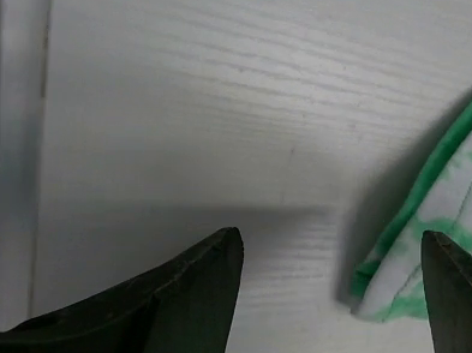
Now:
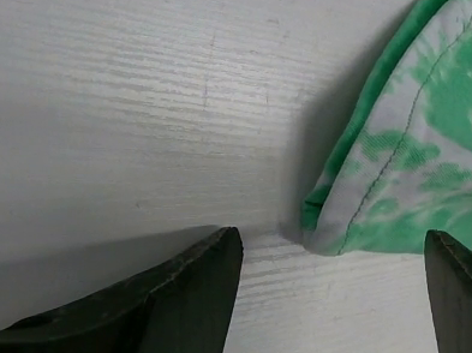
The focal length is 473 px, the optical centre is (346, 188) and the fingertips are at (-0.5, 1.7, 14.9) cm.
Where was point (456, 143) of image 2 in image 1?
out of view
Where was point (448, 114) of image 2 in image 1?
out of view
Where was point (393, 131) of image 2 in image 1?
[443, 219]
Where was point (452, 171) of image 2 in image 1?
out of view
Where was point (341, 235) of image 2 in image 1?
[387, 305]
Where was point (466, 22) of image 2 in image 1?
out of view
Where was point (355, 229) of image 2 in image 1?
[400, 300]
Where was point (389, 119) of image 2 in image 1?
[442, 206]
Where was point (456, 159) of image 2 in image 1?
out of view
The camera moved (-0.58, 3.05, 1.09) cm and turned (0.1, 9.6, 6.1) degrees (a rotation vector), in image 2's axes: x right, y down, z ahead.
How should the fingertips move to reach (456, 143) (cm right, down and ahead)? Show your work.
Same point in image 1: out of view, so can't triangulate
Depth by eye ≈ 18.6 cm
Right of the camera = (x − centre x) × depth / focal length = (456 − 346) × 18.6 / 473 = 4.3 cm
Down from the camera = (y − centre y) × depth / focal length = (143 − 188) × 18.6 / 473 = -1.8 cm
From the fingertips = (right, down, depth) − fingertips = (4.3, -1.8, 18.6) − (-0.5, 1.7, 14.9) = (4.8, -3.5, 3.7) cm
Between the fingers? no
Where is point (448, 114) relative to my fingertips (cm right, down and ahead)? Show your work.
Same point in image 1: out of view, so can't triangulate
Depth by eye ≈ 18.5 cm
Right of the camera = (x − centre x) × depth / focal length = (448 − 346) × 18.5 / 473 = 4.0 cm
Down from the camera = (y − centre y) × depth / focal length = (114 − 188) × 18.5 / 473 = -2.9 cm
From the fingertips = (right, down, depth) − fingertips = (4.0, -2.9, 18.5) − (-0.5, 1.7, 14.9) = (4.5, -4.6, 3.6) cm
Between the fingers? no
